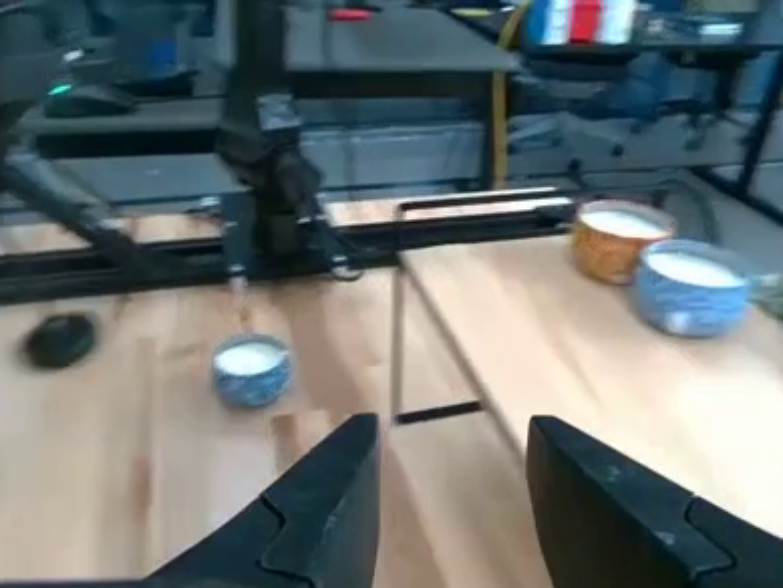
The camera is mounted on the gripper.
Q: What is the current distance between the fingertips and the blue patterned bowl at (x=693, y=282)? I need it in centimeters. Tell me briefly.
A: Roughly 28.5 centimeters.
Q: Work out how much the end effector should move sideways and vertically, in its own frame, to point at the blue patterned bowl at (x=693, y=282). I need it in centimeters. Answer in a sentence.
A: The alignment correction needed for the blue patterned bowl at (x=693, y=282) in gripper coordinates is 14.4 centimeters to the right and 4.5 centimeters down.
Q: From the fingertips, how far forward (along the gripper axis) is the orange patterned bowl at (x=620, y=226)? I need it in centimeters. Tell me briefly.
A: Approximately 31.0 centimeters.
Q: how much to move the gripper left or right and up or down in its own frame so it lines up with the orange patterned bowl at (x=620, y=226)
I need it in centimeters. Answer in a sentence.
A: Move the gripper 12.5 centimeters to the right and 2.8 centimeters down.
